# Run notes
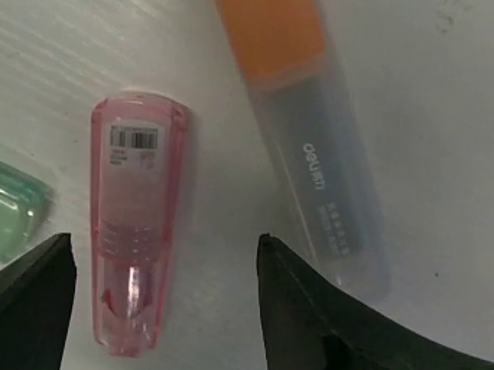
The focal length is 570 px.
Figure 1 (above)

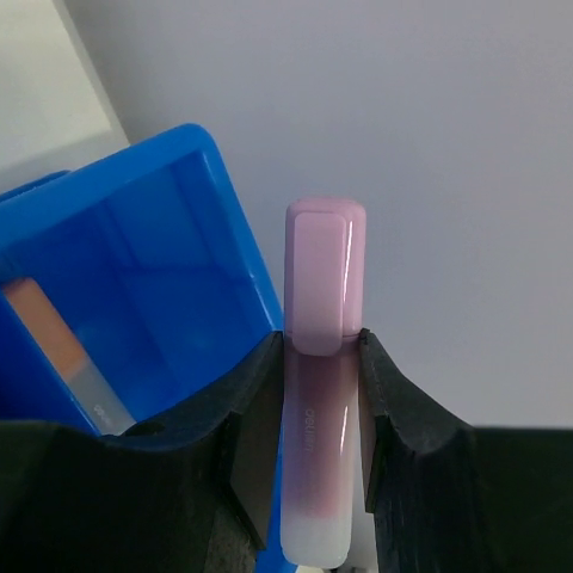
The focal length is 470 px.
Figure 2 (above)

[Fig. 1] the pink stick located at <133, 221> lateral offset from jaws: 0.4 inches to the left
